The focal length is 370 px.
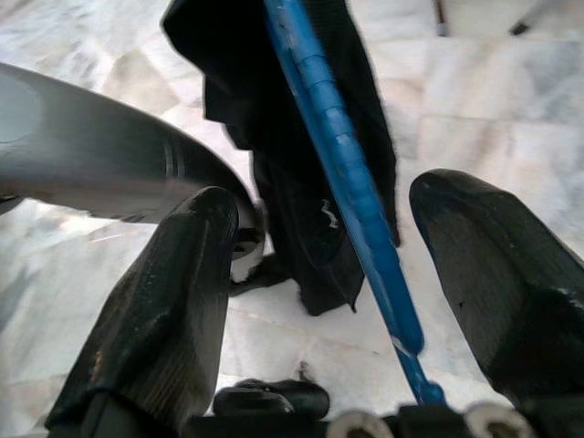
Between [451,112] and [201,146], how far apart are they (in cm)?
67.5

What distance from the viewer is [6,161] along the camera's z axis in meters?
0.213

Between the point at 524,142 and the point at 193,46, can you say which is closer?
the point at 193,46

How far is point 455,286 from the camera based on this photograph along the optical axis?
82 millimetres

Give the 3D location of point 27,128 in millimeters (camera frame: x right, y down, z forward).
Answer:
(-156, -52, 214)

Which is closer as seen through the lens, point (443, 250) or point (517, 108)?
point (443, 250)

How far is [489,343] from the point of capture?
70mm

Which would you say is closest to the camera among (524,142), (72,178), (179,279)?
(179,279)

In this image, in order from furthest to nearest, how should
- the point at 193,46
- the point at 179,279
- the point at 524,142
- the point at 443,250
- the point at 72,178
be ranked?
the point at 524,142 → the point at 72,178 → the point at 193,46 → the point at 443,250 → the point at 179,279

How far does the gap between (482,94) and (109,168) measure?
0.829 meters

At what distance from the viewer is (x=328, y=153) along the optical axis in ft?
0.372

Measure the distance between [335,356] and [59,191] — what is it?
546 millimetres

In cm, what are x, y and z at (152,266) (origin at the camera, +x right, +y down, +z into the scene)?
(-2.4, 0.9, 6.3)

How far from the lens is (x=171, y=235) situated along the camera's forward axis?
6.9 cm

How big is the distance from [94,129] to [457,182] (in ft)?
0.785

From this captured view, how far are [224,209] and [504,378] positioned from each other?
0.066m

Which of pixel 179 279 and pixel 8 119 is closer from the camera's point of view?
pixel 179 279

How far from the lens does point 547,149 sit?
780 mm

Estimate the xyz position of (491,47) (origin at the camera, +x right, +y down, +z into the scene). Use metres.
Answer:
(0.459, -0.393, 0.856)

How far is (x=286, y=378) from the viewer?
2.173 ft

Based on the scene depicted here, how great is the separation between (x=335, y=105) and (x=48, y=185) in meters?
0.209

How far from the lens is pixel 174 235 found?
0.226ft

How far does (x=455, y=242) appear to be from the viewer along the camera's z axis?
79 mm
